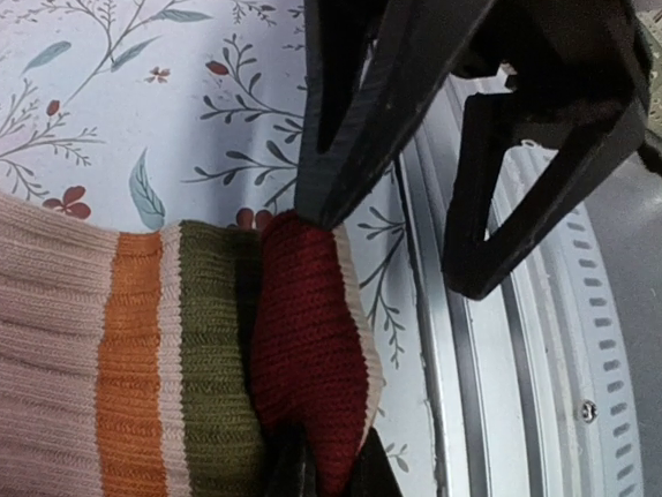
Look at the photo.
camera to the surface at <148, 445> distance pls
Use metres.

approx. 0.077 m

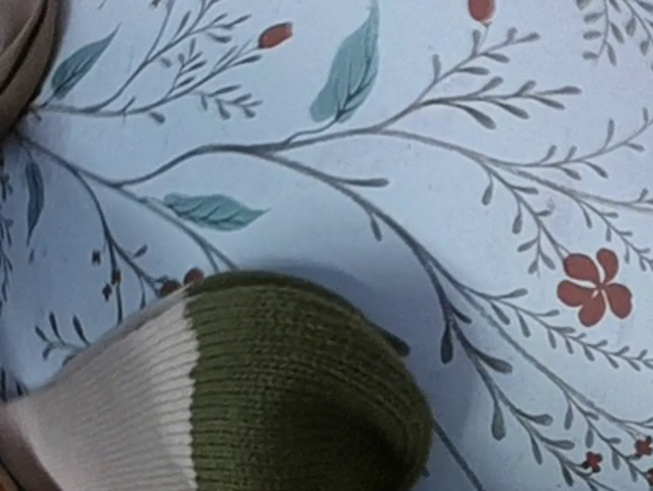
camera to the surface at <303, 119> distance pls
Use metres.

approx. 0.115 m

